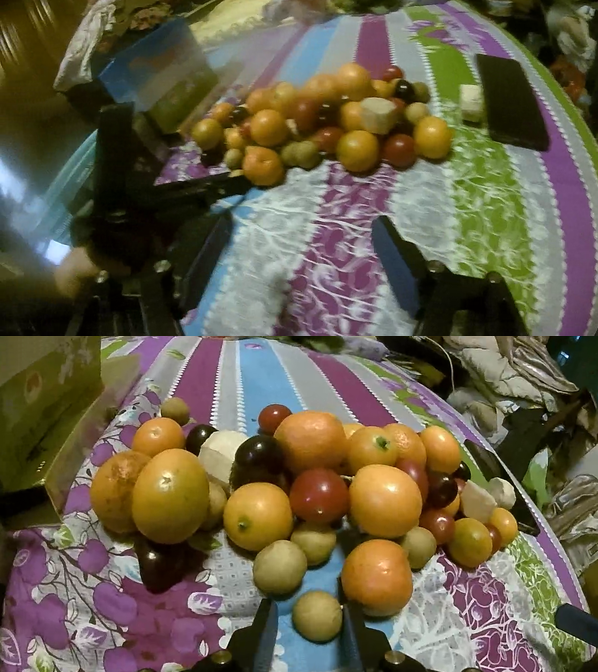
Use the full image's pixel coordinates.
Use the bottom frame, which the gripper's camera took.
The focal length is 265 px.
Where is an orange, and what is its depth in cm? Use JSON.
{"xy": [377, 578], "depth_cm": 11.3}
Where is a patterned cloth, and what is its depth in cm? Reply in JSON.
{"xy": [144, 612], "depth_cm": 9.6}
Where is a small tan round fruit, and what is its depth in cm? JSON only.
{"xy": [317, 616], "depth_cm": 11.0}
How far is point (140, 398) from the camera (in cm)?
15.7
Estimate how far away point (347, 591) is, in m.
0.121
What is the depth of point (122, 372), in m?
0.159
